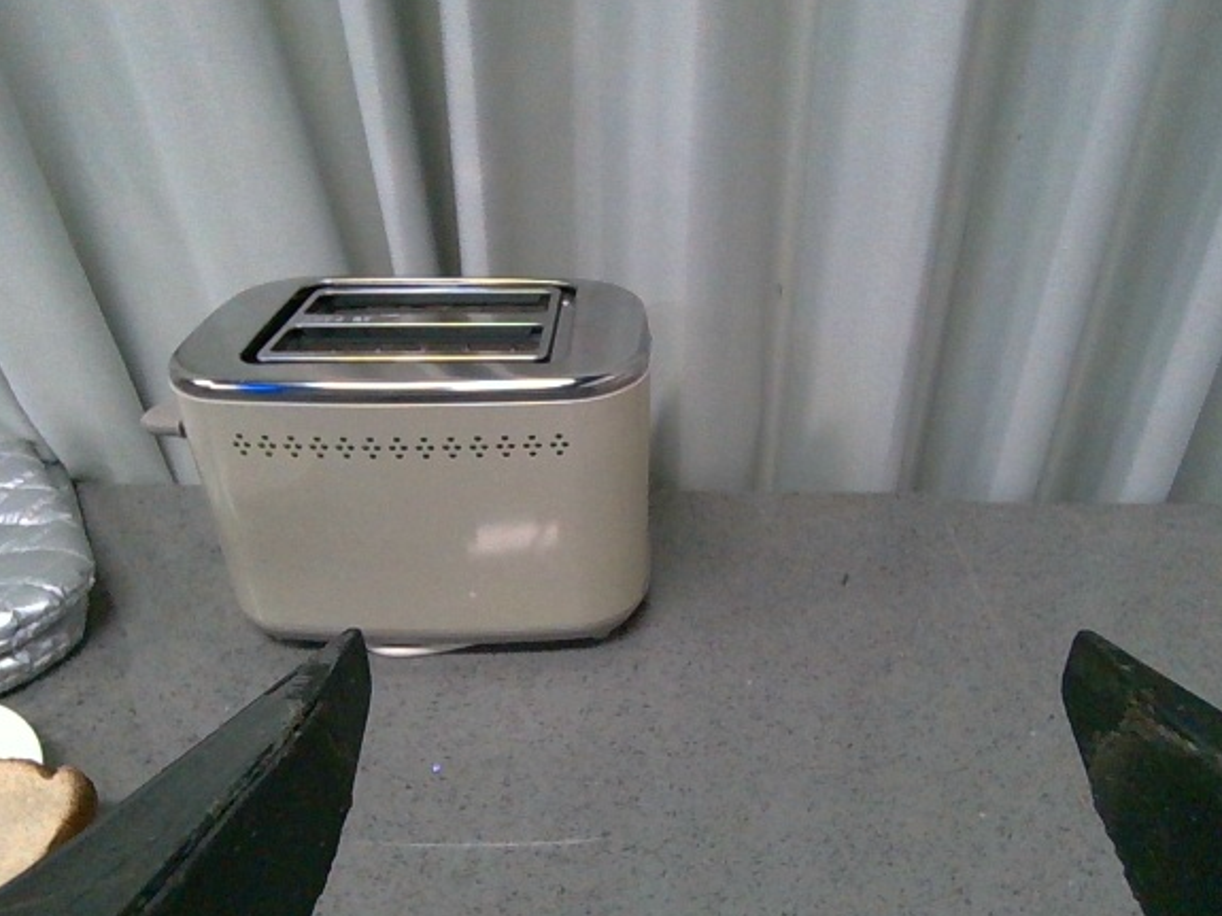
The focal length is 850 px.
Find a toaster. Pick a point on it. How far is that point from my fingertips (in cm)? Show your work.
Where the fingertips would meet: pixel (696, 653), depth ≈ 10.0 cm
Toaster: pixel (419, 447), depth ≈ 42.0 cm
Forward = object depth - fingertip depth = 42.0 - 10.0 = 32.0 cm
Right of the fingertips ≈ -11.2 cm
Down from the fingertips ≈ -3.0 cm
Total distance = sqrt(forward^2 + right^2 + down^2) = sqrt(32.0^2 + (-11.2)^2 + (-3.0)^2) = 34.0 cm
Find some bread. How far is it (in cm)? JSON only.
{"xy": [13, 808], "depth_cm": 38.1}
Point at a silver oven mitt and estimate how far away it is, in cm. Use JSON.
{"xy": [22, 568], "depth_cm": 50.4}
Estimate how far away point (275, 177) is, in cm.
54.4
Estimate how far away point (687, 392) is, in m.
0.635
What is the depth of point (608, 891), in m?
0.372
